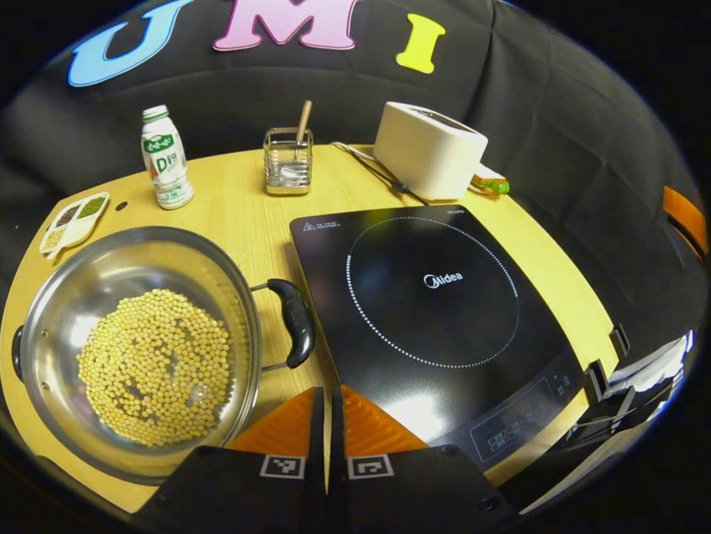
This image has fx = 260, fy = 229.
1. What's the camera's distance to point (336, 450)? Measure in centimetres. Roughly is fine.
7 cm
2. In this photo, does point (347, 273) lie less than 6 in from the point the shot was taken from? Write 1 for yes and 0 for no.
0
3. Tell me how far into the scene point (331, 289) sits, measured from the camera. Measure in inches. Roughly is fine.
9 in
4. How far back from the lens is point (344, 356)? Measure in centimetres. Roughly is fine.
19 cm
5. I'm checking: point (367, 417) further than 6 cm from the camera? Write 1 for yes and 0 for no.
1
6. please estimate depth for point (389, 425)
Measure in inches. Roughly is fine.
4 in
